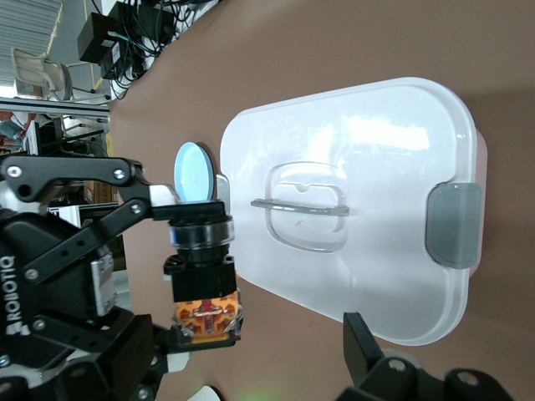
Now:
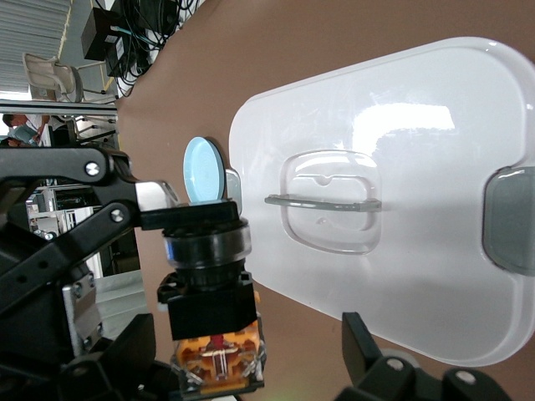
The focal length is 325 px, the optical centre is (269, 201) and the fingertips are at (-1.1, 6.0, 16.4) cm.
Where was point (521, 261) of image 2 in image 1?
[452, 258]
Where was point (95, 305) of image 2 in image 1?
[111, 279]
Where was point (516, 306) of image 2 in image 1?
[448, 294]
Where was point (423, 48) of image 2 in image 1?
[382, 83]
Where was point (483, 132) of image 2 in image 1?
[427, 154]
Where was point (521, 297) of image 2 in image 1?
[452, 287]
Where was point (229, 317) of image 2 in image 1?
[215, 286]
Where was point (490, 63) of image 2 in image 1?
[431, 99]
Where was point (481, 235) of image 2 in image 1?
[424, 236]
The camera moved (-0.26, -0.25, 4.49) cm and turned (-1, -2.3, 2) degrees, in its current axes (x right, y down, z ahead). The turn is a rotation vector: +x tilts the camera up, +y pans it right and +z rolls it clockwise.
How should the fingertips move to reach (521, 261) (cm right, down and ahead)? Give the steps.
Same point in image 1: (452, 258)
Lens distortion: small
Without the rotation = (452, 258) rotated by (1, 2.3, -2) degrees = (471, 247)
Parallax in x = 471 − 521 = -50 px
Pixels from centre = 471 − 269 = 202 px
Depth = (focal length × move right − pixels from centre × move ahead) ÷ parallax = (325 × (-0.26) − 202 × 4.49) ÷ (-50) = (-84.5 − 906.98) ÷ (-50) = -991.48 ÷ (-50) = 19.8 cm
Right of the camera ≈ 15.6 cm
Down from the camera ≈ 3.7 cm
Offset = (right, down, depth) − fingertips = (15.6, 3.7, 19.8) − (-1.1, 6.0, 16.4) = (16.7, -2.3, 3.4) cm
Between the fingers? no
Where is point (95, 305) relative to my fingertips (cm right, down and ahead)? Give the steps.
Same point in image 1: (111, 279)
Lens distortion: small
Without the rotation = (111, 279) rotated by (1, 2.3, -2) degrees = (130, 277)
Parallax in x = 130 − 95 = 35 px
Pixels from centre = 130 − 269 = -139 px
Depth = (focal length × move right − pixels from centre × move ahead) ÷ parallax = (325 × (-0.26) − (-139) × 4.49) ÷ 35 = (-84.5 − (-624.11)) ÷ 35 = 539.61 ÷ 35 = 15.4 cm
Right of the camera = (x − centre x) × depth ÷ focal length = (95 − 269) × 15.4 ÷ 325 = -8.2 cm
Down from the camera = (y − centre y) × depth ÷ focal length = (305 − 201) × 15.4 ÷ 325 = 4.9 cm
Offset = (right, down, depth) − fingertips = (-8.2, 4.9, 15.4) − (-1.1, 6.0, 16.4) = (-7.1, -1.1, -1.0) cm
Between the fingers? no
